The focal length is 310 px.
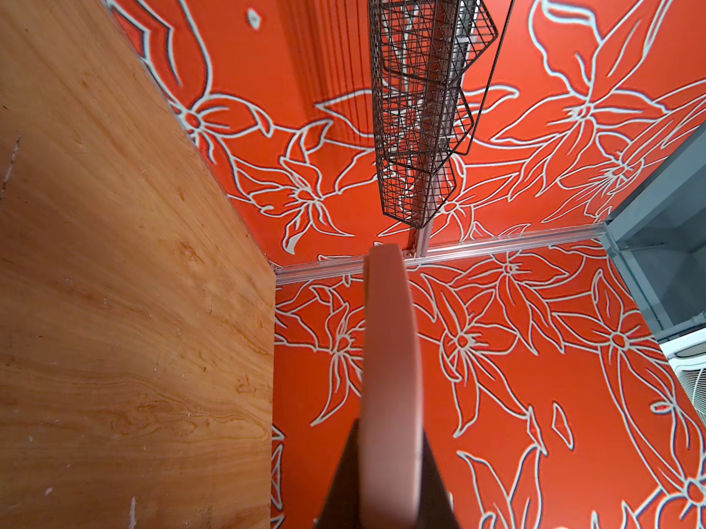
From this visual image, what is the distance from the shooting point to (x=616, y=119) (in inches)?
21.03

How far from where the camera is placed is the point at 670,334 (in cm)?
180.3

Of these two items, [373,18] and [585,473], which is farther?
[585,473]

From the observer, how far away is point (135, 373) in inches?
12.44

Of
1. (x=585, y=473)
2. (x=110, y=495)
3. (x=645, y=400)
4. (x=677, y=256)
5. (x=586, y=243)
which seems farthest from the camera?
(x=677, y=256)

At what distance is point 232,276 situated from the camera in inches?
21.98

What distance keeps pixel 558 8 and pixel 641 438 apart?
80.4 centimetres

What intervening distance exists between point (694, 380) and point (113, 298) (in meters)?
2.626

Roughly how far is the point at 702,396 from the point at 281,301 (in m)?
2.364

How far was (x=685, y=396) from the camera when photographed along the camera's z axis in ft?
2.167

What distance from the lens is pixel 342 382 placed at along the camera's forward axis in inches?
30.15

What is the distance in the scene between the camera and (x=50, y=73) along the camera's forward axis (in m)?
0.263

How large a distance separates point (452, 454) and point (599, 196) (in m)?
0.688

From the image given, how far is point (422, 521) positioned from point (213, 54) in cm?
50.0

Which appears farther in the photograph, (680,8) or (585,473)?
(585,473)

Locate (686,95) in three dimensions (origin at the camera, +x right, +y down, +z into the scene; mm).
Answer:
(597, -283, 499)

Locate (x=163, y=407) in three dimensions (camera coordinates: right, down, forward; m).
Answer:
(-0.195, 0.138, 0.348)

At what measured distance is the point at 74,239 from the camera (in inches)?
10.59

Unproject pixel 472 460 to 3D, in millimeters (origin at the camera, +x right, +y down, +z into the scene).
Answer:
(260, 393, 664)

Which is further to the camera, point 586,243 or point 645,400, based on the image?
point 586,243

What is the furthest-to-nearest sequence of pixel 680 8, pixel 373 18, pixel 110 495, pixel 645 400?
pixel 645 400, pixel 680 8, pixel 373 18, pixel 110 495

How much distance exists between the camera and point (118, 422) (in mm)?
291

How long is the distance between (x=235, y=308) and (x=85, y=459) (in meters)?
0.304
